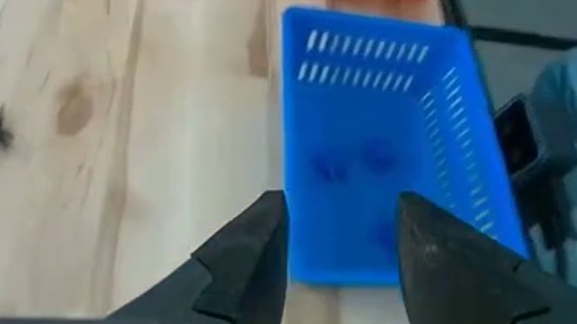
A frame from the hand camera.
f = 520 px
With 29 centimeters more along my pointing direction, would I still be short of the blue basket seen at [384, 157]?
no
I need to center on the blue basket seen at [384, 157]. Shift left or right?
right
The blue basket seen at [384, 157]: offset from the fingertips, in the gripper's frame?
right by 4.2 centimeters, then down by 7.1 centimeters, then forward by 20.0 centimeters
